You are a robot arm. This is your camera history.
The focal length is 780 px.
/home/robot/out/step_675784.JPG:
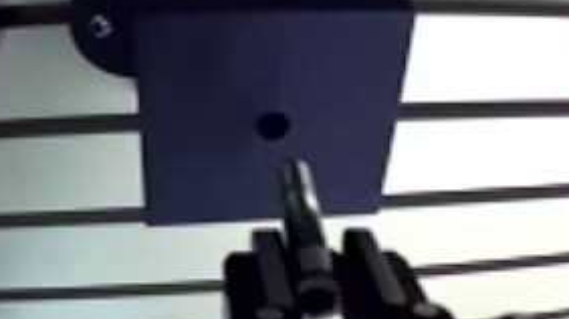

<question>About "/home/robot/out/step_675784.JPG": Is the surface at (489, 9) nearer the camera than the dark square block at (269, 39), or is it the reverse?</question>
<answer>That would be the dark square block at (269, 39).</answer>
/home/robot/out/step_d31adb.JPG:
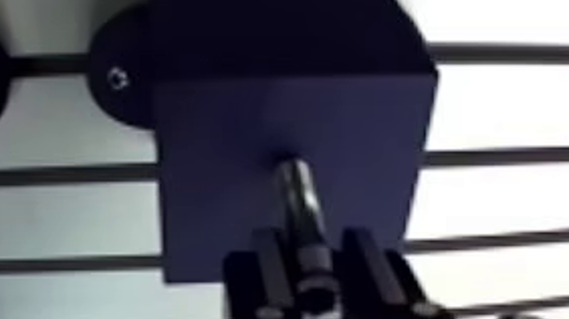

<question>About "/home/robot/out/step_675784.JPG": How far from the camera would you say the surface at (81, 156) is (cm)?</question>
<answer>Estimated at 30.3cm.</answer>
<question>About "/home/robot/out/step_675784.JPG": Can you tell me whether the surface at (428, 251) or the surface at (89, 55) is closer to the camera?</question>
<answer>the surface at (89, 55)</answer>
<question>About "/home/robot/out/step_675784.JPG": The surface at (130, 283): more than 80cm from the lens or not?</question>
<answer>No</answer>
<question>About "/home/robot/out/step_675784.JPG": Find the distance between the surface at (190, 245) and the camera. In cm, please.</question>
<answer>That's 34.5cm.</answer>
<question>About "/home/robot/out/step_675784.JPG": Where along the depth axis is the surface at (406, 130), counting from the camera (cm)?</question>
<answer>Approximately 32.2cm.</answer>
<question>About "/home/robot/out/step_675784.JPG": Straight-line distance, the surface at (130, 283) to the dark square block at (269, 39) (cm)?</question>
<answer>Estimated: 19.2cm.</answer>
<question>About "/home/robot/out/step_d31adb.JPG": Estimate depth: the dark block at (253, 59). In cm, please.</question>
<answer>Looks like 19.9cm.</answer>
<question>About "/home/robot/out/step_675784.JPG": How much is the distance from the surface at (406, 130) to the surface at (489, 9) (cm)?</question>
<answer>Straight line: 6.2cm.</answer>
